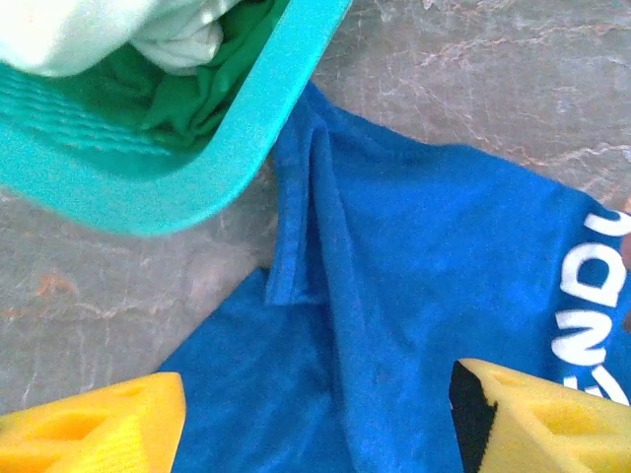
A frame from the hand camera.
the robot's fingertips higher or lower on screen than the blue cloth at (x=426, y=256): lower
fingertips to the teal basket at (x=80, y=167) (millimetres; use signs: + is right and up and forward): [-58, 47, 22]
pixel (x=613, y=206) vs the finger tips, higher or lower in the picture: higher
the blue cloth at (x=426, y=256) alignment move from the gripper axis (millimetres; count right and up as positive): [56, -23]
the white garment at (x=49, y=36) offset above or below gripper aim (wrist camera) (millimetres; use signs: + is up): 75
